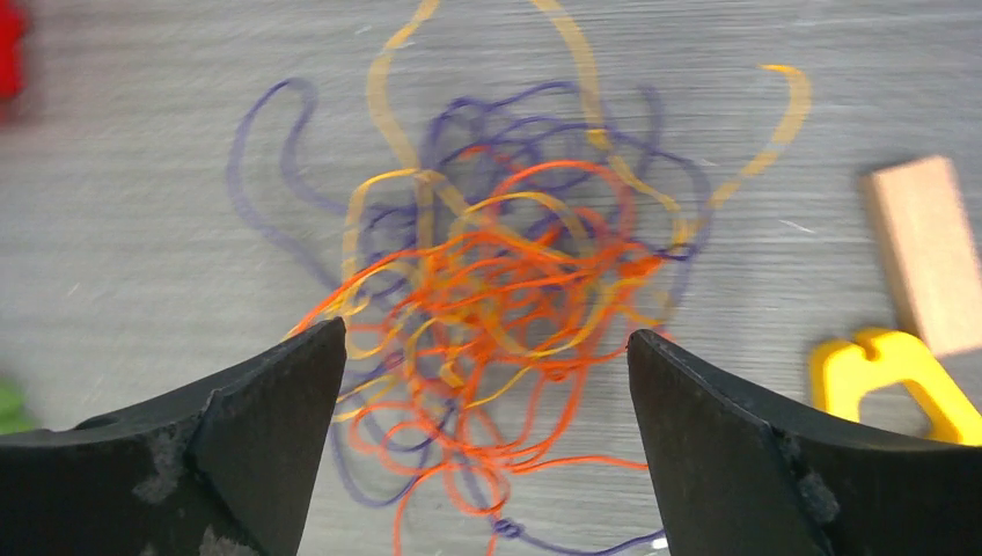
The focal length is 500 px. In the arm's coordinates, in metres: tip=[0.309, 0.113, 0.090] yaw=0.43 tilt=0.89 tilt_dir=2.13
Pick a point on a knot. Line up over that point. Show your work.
Knot: at (510, 529)
Going straight down, the gripper lands at: (513, 317)
Offset right in the picture ~ -0.002 m
Offset up in the picture ~ -0.099 m
Picture right, in the arm's axes = (cos(yaw), sin(yaw)) = (cos(0.43), sin(0.43)) = (0.909, 0.417)
Picture up, in the arm's axes = (-sin(yaw), cos(yaw)) = (-0.417, 0.909)
Move = offset right * picture right + offset up * picture up = -0.002 * (0.909, 0.417) + (-0.099) * (-0.417, 0.909) = (0.039, -0.091) m
Target = tip + move = (0.309, 0.113) + (0.039, -0.091) = (0.348, 0.022) m
Distance to move = sqrt(0.039**2 + (-0.091)**2) = 0.099 m
Lined up to begin with (within 0.02 m)? 0.099 >= 0.02, so no
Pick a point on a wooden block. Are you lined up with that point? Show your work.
Wooden block: at (915, 197)
Going straight down, the gripper lands at: (513, 317)
Offset right in the picture ~ 0.157 m
Offset up in the picture ~ 0.050 m
Picture right, in the arm's axes = (cos(yaw), sin(yaw)) = (cos(0.43), sin(0.43)) = (0.909, 0.417)
Picture up, in the arm's axes = (-sin(yaw), cos(yaw)) = (-0.417, 0.909)
Move = offset right * picture right + offset up * picture up = 0.157 * (0.909, 0.417) + 0.050 * (-0.417, 0.909) = (0.122, 0.111) m
Target = tip + move = (0.309, 0.113) + (0.122, 0.111) = (0.431, 0.224) m
Distance to move = sqrt(0.122**2 + 0.111**2) = 0.165 m
Lined up (within 0.02 m)? 0.165 >= 0.02, so no
